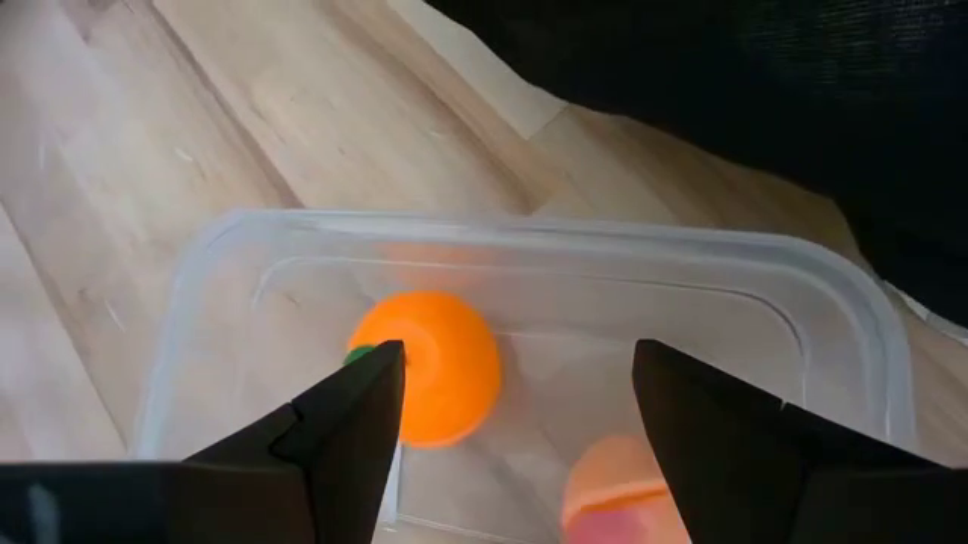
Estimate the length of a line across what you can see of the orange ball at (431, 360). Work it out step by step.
Actual span ≈ 5.4 cm
Opposite edges: (390, 296), (475, 430)
Span in pixels = √((475 − 390)² + (430 − 296)²) = 159 px
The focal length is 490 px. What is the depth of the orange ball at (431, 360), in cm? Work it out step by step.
Distance = focal length × actual span ÷ span in pixels = 490 × 5.4 ÷ 159 = 16.6 cm
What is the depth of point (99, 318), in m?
0.25
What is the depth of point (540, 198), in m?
0.21
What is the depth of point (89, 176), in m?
0.27
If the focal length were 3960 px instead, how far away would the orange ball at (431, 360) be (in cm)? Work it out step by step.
Distance = focal length × actual span ÷ span in pixels = 3960 × 5.4 ÷ 159 = 134.5 cm
